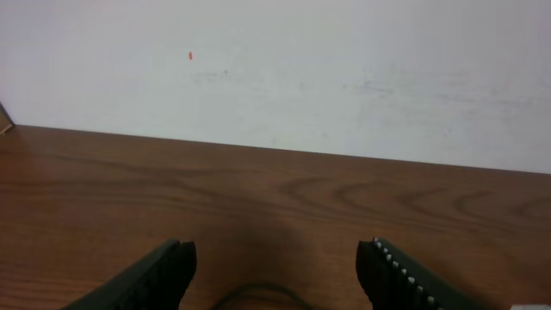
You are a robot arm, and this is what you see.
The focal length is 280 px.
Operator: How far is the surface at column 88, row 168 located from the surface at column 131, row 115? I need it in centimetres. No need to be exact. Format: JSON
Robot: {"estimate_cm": 12}
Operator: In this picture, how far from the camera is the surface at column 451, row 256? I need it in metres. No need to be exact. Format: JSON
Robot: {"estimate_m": 0.40}
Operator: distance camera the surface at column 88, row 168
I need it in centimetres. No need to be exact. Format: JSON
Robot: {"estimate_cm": 48}
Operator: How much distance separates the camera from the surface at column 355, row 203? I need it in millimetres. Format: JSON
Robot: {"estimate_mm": 463}
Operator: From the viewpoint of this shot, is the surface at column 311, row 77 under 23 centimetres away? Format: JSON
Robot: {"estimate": false}
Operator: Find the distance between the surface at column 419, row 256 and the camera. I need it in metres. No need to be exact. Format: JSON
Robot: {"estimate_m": 0.40}
